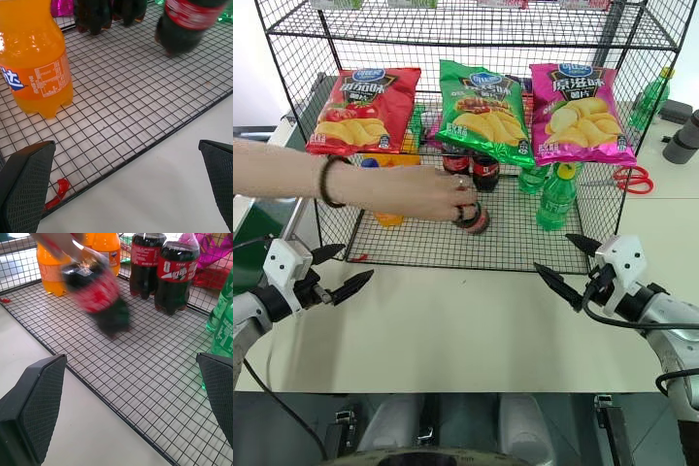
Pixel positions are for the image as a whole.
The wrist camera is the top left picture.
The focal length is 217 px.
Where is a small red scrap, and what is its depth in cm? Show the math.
Pixel: (58, 191)
Edge pixels: (51, 208), (66, 179)
Size in the image = √((66 − 51)² + (208 − 179)²) = 33 px
True size ≈ 2.6 cm
Depth = focal length × true size / size in the image = 217 × 2.6 / 33 = 17.1 cm
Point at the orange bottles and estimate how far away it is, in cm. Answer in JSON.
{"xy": [35, 57], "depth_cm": 17.7}
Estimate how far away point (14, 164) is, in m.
0.075
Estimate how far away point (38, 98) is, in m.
0.206
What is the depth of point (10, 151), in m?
0.210
